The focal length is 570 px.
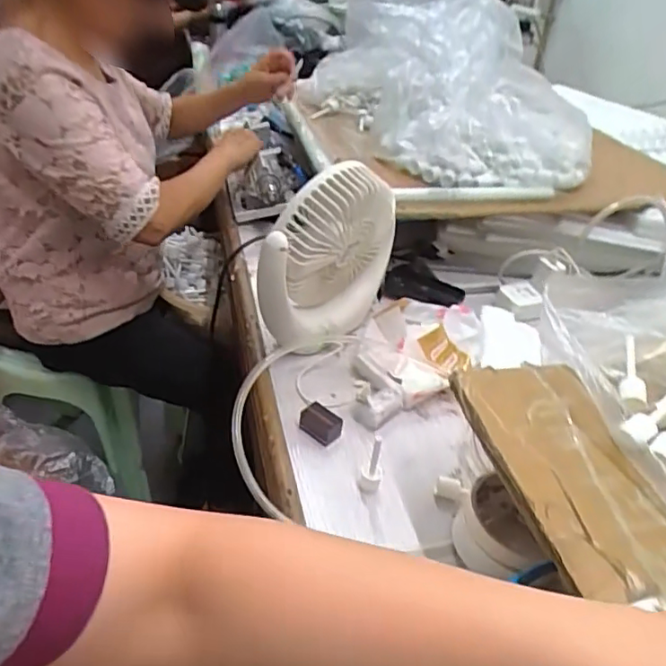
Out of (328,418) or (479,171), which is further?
(479,171)

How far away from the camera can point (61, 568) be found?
8.77 inches

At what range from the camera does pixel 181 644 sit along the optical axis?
248 mm

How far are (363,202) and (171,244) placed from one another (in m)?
0.613

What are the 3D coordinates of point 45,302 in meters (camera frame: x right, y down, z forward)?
(-0.458, -0.048, 0.901)

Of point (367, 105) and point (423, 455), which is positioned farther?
point (367, 105)

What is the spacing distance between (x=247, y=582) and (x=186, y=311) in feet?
2.755

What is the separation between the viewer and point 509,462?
1.246 feet

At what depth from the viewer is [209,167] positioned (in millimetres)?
970

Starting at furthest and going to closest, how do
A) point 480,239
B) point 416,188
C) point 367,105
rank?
1. point 367,105
2. point 480,239
3. point 416,188

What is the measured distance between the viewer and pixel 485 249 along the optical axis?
909mm

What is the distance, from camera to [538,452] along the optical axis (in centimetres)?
39.3

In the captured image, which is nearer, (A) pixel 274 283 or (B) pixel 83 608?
(B) pixel 83 608

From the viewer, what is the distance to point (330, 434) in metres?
0.565

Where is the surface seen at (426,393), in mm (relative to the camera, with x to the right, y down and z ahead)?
(104, 67, 624)

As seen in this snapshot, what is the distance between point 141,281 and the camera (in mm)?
965

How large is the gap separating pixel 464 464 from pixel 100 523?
410 mm

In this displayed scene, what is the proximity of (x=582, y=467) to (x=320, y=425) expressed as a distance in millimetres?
259

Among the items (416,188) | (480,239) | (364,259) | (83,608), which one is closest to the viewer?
(83,608)

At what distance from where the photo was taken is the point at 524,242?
89.5 cm

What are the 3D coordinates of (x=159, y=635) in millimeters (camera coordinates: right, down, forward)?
(-76, 132, 246)

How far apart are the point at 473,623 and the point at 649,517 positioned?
0.623 feet

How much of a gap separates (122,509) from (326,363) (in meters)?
0.428
